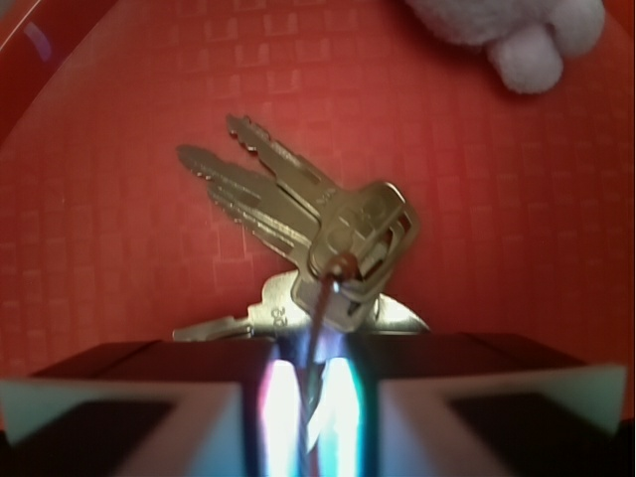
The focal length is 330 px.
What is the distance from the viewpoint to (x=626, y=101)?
84 millimetres

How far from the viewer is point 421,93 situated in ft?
0.274

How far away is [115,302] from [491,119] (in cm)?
11.0

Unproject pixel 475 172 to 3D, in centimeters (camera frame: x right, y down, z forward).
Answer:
(4.5, -1.8, 8.4)

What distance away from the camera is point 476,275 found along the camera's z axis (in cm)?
8.4

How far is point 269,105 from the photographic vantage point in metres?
0.083

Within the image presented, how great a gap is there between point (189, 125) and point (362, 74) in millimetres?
47

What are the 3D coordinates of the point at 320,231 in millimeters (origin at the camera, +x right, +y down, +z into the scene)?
(4, -3, 80)

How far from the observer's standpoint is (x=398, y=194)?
0.263ft

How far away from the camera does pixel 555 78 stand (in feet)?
0.253

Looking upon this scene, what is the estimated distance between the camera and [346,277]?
3.06 inches

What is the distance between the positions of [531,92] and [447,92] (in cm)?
2.2

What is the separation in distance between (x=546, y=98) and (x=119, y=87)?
0.377ft

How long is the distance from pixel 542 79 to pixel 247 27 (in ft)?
0.251

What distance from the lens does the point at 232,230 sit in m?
0.084

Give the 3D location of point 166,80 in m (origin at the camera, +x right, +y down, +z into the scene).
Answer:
(-0.035, -0.042, 0.083)

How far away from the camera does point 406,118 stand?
0.274ft

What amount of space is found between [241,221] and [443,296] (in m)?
0.055
